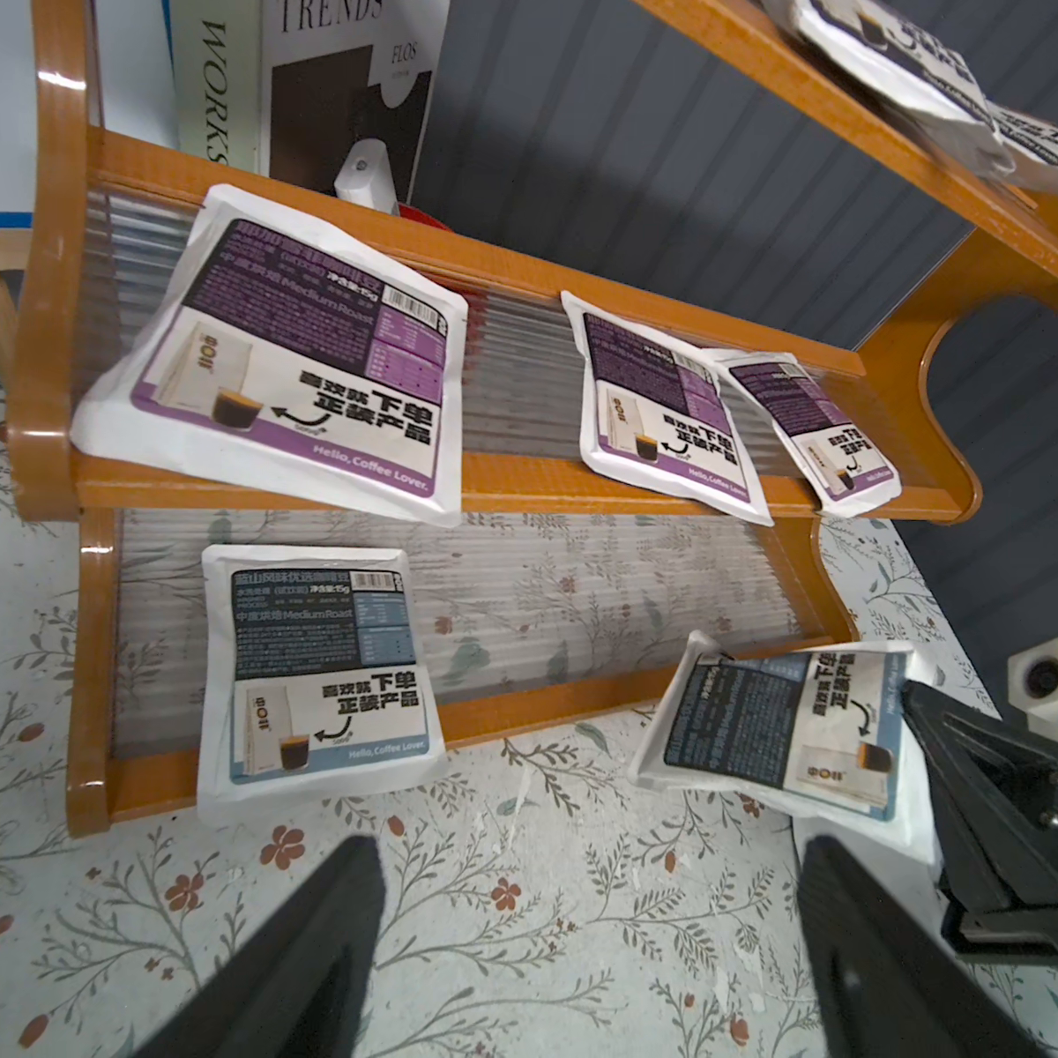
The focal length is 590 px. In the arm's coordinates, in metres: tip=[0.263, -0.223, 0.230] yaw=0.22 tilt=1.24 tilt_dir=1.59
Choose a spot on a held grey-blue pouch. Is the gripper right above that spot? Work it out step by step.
Held grey-blue pouch: pixel (778, 724)
Going straight down, the gripper lands at: (315, 991)
Offset right in the picture ~ 0.135 m
Offset up in the picture ~ 0.080 m
Picture right, in the arm's axes = (cos(yaw), sin(yaw)) = (cos(0.22), sin(0.22)) = (0.976, 0.218)
Picture up, in the arm's axes = (-sin(yaw), cos(yaw)) = (-0.218, 0.976)
Move = offset right * picture right + offset up * picture up = 0.135 * (0.976, 0.218) + 0.080 * (-0.218, 0.976) = (0.114, 0.108) m
New position = tip + move = (0.263, -0.223) + (0.114, 0.108) = (0.377, -0.115) m
Distance to move = sqrt(0.114**2 + 0.108**2) = 0.157 m
Lined up (within 0.02 m)? 0.157 >= 0.02, so no
